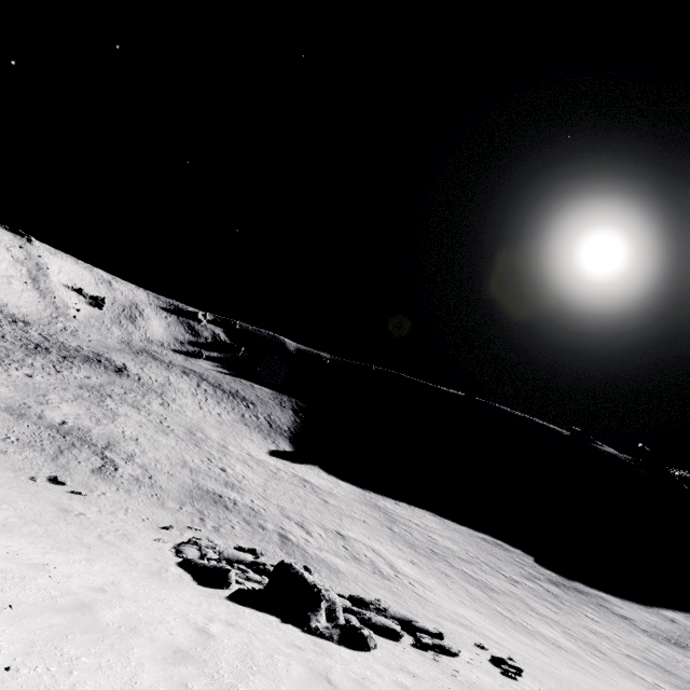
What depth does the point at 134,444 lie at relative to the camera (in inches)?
1064

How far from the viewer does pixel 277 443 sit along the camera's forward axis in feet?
183

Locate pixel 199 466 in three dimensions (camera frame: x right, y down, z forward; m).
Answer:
(-11.79, 9.86, 28.05)

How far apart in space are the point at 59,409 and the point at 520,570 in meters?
44.8

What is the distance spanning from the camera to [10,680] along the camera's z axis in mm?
3480

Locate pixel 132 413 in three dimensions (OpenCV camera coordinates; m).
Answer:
(-21.87, 7.03, 35.44)

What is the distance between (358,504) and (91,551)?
1251 inches

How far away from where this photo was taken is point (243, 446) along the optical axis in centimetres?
4469

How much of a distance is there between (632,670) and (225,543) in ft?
86.7

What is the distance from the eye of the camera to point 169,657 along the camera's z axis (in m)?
5.09

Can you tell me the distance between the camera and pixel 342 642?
8328 millimetres

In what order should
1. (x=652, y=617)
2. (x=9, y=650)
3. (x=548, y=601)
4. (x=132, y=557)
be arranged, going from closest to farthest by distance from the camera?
(x=9, y=650) → (x=132, y=557) → (x=548, y=601) → (x=652, y=617)

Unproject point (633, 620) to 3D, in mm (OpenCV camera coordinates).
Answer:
(26397, 25213, 31578)

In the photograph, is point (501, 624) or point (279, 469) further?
point (279, 469)

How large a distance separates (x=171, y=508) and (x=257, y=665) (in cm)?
1559

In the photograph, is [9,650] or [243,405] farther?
[243,405]

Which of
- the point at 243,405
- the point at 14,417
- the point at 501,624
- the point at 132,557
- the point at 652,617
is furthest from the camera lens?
the point at 243,405

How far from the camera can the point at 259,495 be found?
26812mm

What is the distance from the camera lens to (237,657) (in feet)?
19.2

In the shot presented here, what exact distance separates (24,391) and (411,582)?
111ft

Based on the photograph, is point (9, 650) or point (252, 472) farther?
point (252, 472)

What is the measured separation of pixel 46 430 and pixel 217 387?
1733 inches

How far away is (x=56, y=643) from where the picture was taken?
14.5 feet
